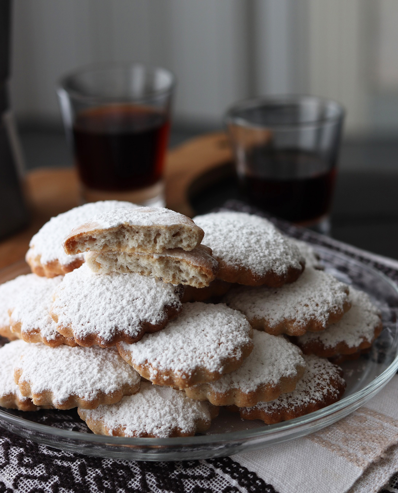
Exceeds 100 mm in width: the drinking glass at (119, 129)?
No

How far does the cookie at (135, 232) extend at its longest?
Around 55 mm

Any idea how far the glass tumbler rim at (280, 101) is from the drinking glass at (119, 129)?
Around 111 mm

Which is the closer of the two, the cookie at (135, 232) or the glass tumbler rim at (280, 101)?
The cookie

